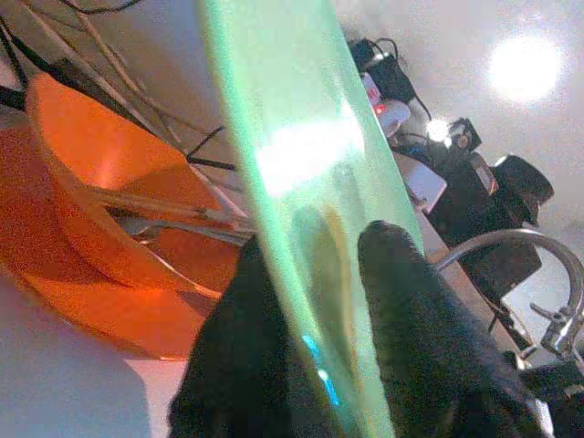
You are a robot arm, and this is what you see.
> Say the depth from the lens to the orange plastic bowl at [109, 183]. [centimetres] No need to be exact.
roughly 29 centimetres
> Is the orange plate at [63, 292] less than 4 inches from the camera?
no
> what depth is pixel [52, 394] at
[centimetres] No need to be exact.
roughly 16 centimetres
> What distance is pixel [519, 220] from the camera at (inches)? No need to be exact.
roughly 28 inches
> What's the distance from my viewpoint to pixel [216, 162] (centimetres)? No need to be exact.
roughly 43 centimetres
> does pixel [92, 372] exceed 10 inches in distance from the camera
no
